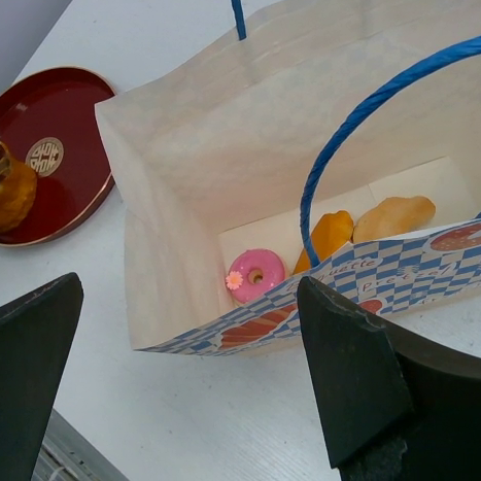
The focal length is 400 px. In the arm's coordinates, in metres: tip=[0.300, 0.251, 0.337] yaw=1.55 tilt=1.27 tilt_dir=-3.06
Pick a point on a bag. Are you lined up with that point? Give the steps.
Bag: at (212, 145)
Spot straight below the gripper: (236, 320)
Gap right in the image ≈ -0.028 m
Gap up in the image ≈ 0.147 m
Image right, in the arm's axes = (cos(yaw), sin(yaw)) = (cos(1.55), sin(1.55)) = (0.021, 1.000)
Image up, in the arm's axes = (-sin(yaw), cos(yaw)) = (-1.000, 0.021)
Move = gap right × image right + gap up × image up = -0.028 × (0.021, 1.000) + 0.147 × (-1.000, 0.021) = (-0.148, -0.025) m
New position = tip + move = (0.300, 0.251) + (-0.148, -0.025) = (0.152, 0.226) m
Length of the move = √((-0.148)² + (-0.025)²) = 0.150 m
Lined up (within 0.02 m)? 0.150 ≥ 0.02, so no
